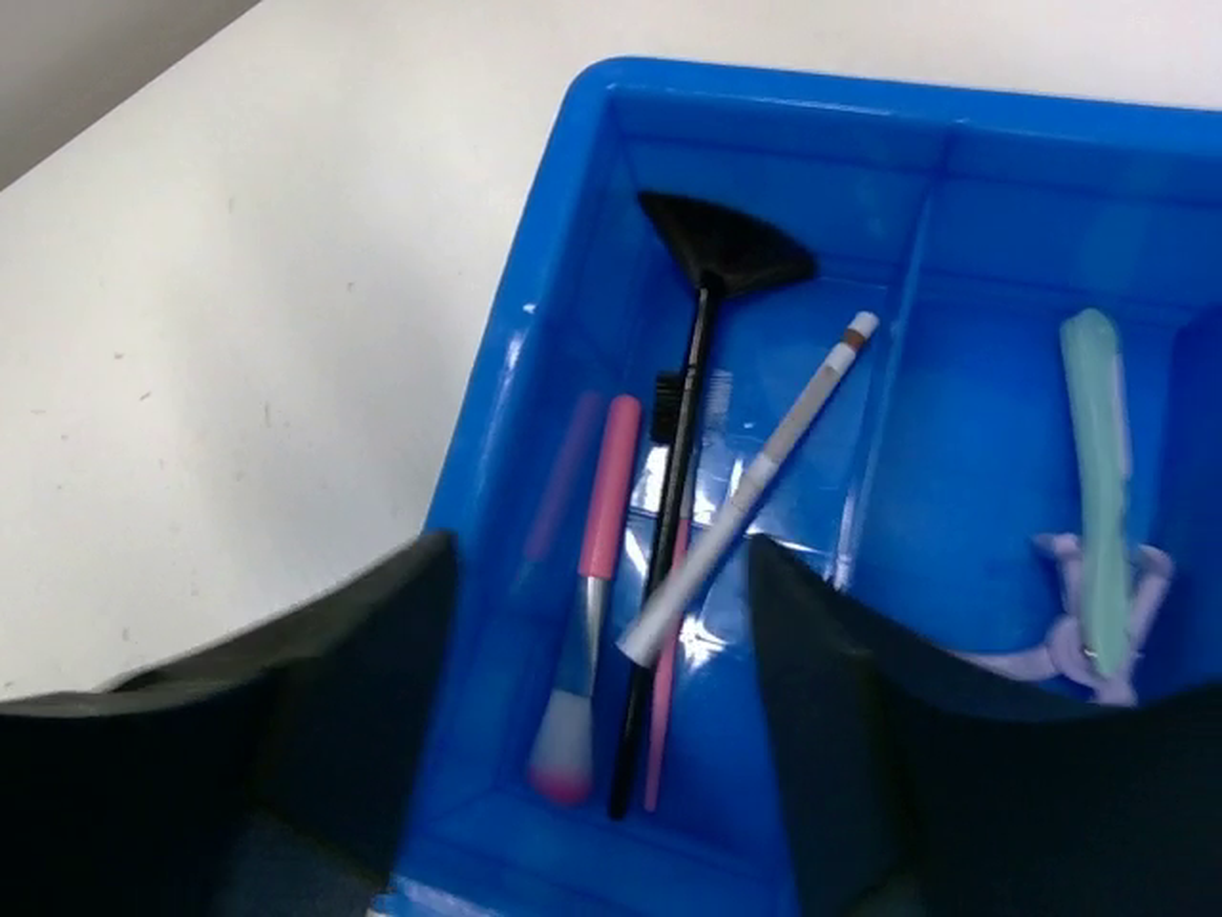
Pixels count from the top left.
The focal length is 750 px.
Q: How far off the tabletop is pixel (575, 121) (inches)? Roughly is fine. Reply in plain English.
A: Pixel (575, 121) is 3 in above the tabletop.
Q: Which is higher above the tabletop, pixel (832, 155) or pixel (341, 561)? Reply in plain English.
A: The one that's higher is pixel (832, 155).
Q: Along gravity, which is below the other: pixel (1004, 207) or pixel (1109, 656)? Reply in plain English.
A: Of pixel (1004, 207) and pixel (1109, 656), pixel (1109, 656) is lower.
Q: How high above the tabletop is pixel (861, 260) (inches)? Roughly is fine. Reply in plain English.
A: Measured up from the tabletop, pixel (861, 260) is at 1 in.
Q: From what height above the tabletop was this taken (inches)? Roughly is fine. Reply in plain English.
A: The camera is 9 in above the tabletop.
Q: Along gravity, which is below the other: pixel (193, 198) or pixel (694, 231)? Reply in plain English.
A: The one that's lower is pixel (193, 198).
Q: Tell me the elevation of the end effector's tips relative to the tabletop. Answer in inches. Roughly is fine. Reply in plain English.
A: To bring its tips level with the tabletop, the hand must descend 3 in.
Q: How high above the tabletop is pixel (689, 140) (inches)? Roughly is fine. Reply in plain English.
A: Measured up from the tabletop, pixel (689, 140) is at 3 in.
